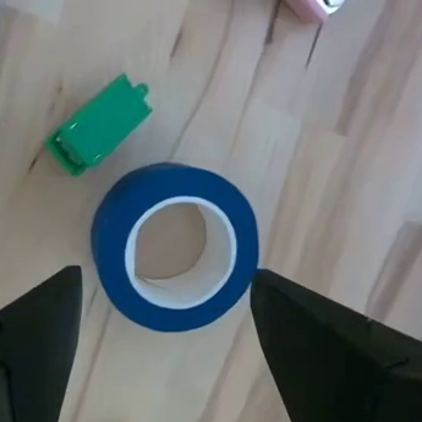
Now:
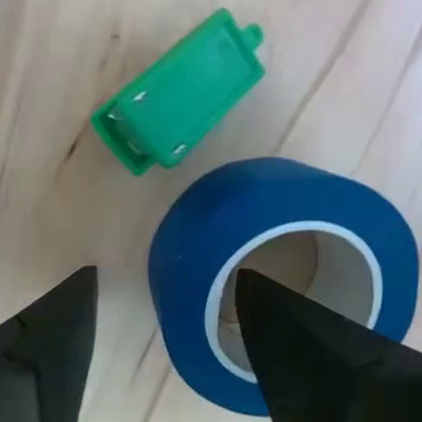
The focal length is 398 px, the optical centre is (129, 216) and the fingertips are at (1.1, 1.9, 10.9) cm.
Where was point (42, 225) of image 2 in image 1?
[14, 215]
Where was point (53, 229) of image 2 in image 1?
[22, 217]
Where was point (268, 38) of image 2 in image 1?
[153, 90]
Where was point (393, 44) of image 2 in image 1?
[236, 90]
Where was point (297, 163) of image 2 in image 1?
[180, 166]
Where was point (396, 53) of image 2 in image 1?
[238, 96]
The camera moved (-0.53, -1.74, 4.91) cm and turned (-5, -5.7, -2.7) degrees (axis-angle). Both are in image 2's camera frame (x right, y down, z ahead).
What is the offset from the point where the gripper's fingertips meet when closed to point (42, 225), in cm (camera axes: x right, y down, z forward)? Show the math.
Same point in image 1: (14, 215)
Lens distortion: small
With the camera's turn undone = (14, 215) rotated by (5, 5.7, 2.7) degrees = (56, 176)
Disparity in y = 176 - 225 = -49 px
Pixels from centre = 176 - 216 = -40 px
Depth = (focal length × move down - pixels from centre × move ahead) / disparity = (398 × (-1.74) - (-40) × 4.91) / (-49) = (-692.52 - (-196.4)) / (-49) = -496.12 / (-49) = 10.1 cm
Right of the camera = (x - centre x) × depth / focal length = (42 - 129) × 10.1 / 398 = -2.2 cm
Down from the camera = (y - centre y) × depth / focal length = (225 - 216) × 10.1 / 398 = 0.2 cm
From the fingertips = (right, down, depth) - fingertips = (-2.2, 0.2, 10.1) - (1.1, 1.9, 10.9) = (-3.3, -1.7, -0.8) cm
Is that point where the fingertips would close? maybe
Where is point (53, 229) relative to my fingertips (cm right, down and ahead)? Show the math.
Same point in image 1: (22, 217)
Lens distortion: small
With the camera's turn undone = (22, 217) rotated by (5, 5.7, 2.7) degrees = (64, 178)
Disparity in y = 178 - 229 = -51 px
Pixels from centre = 178 - 216 = -38 px
Depth = (focal length × move down - pixels from centre × move ahead) / disparity = (398 × (-1.74) - (-38) × 4.91) / (-51) = (-692.52 - (-186.58)) / (-51) = -505.94 / (-51) = 9.9 cm
Right of the camera = (x - centre x) × depth / focal length = (53 - 129) × 9.9 / 398 = -1.9 cm
Down from the camera = (y - centre y) × depth / focal length = (229 - 216) × 9.9 / 398 = 0.3 cm
From the fingertips = (right, down, depth) - fingertips = (-1.9, 0.3, 9.9) - (1.1, 1.9, 10.9) = (-3.0, -1.6, -1.0) cm
Is that point where the fingertips would close? maybe
